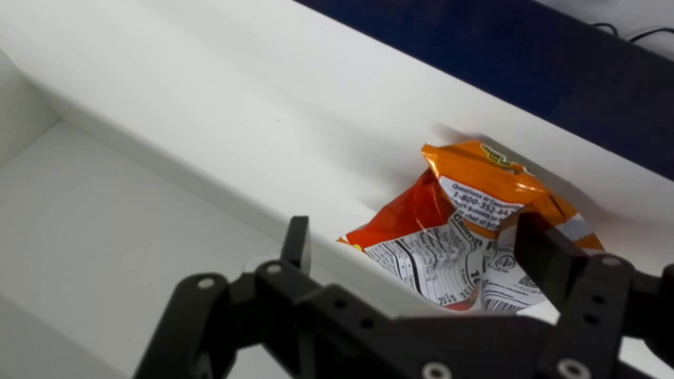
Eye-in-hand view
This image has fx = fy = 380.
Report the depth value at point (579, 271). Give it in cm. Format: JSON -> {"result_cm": 12.2}
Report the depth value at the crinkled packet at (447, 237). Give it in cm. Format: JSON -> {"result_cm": 16.9}
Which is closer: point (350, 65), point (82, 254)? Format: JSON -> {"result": "point (350, 65)"}
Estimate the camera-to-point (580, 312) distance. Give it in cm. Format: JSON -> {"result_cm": 8.5}
